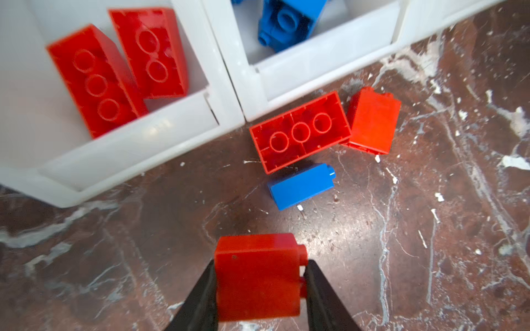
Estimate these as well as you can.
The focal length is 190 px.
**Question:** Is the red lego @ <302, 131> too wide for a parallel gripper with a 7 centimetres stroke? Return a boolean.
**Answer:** False

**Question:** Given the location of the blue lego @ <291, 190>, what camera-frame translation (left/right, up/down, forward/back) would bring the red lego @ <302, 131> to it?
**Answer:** 1.0 centimetres left, 3.6 centimetres down, 1.4 centimetres back

